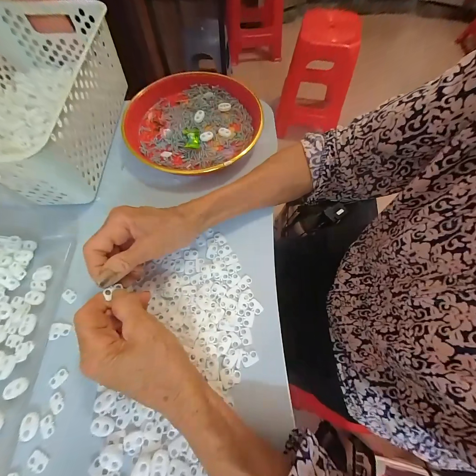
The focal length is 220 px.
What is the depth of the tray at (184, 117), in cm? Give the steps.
Opposite edges: (121, 123), (263, 123)
True size: about 22.9 cm
Size in the image = 263 - 121 = 142 px
Depth = focal length * true size / size in the image = 220 * 22.9 / 142 = 35.5 cm
